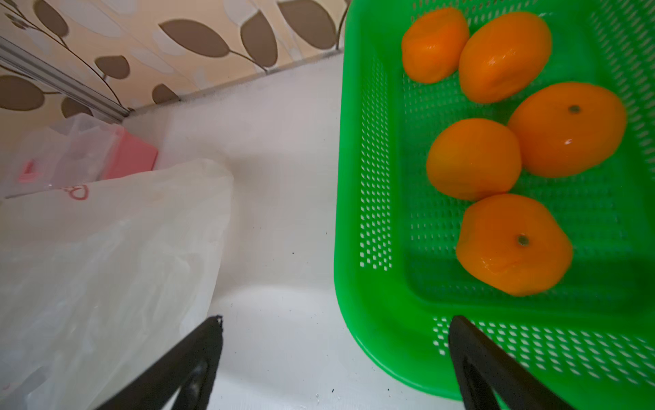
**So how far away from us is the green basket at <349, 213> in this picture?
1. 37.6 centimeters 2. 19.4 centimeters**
2

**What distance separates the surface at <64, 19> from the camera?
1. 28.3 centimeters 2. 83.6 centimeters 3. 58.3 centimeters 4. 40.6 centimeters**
4

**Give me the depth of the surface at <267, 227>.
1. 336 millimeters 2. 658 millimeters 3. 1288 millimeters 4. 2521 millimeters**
1

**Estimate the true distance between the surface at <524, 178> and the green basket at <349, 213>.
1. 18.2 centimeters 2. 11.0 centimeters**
1

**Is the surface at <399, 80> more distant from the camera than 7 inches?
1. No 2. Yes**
2

